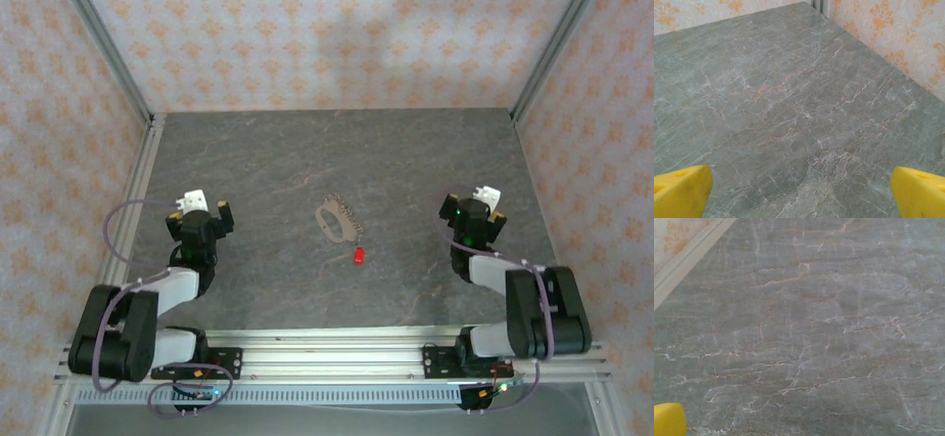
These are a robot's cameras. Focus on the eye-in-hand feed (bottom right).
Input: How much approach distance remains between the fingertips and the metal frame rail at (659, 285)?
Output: 20.5 cm
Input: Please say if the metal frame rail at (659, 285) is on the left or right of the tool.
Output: left
